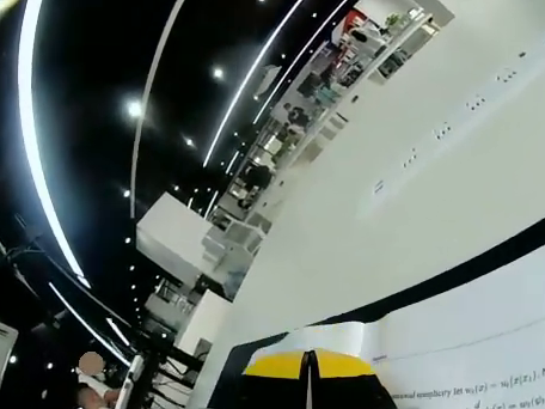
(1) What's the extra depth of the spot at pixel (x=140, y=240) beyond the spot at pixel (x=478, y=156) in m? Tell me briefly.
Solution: Around 4.23m deeper.
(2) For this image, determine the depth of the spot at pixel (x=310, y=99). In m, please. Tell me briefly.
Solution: Maybe 5.10m.
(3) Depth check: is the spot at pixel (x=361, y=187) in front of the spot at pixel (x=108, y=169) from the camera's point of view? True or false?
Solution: true
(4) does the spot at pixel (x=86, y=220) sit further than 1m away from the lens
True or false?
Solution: true
